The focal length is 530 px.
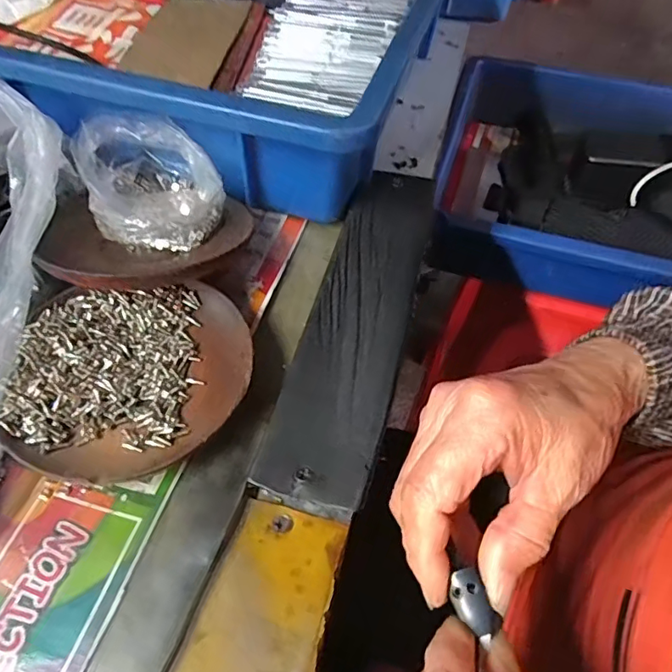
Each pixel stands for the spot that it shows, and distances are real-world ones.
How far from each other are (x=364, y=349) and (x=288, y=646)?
0.137 meters

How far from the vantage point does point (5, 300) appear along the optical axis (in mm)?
242

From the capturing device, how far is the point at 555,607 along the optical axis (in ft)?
0.902

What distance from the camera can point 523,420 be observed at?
0.639 ft

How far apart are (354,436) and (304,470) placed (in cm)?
2.8

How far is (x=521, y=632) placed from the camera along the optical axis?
0.265 metres

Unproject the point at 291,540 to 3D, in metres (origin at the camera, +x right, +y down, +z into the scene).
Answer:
(-0.018, 0.085, 0.217)

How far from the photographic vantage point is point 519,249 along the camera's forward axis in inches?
17.32

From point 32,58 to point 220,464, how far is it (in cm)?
24.3

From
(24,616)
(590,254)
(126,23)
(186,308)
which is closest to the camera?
(24,616)

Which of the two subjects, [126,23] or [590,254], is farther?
[126,23]

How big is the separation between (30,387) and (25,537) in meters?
0.063

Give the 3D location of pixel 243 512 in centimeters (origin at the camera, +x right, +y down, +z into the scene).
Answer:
(-3.9, 7.5, 22.1)

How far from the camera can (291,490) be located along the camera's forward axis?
220mm

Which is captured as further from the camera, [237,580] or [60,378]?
[60,378]

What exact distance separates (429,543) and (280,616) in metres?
0.064

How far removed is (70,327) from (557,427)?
0.726ft

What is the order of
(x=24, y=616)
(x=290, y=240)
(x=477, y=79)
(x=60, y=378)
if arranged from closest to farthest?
(x=24, y=616) < (x=60, y=378) < (x=290, y=240) < (x=477, y=79)

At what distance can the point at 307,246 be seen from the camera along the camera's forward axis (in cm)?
32.7

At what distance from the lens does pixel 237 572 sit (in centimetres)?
20.8

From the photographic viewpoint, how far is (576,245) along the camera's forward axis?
42.5cm

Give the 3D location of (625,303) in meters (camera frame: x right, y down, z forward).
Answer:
(0.155, -0.017, 0.289)

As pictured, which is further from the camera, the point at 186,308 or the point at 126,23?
the point at 126,23
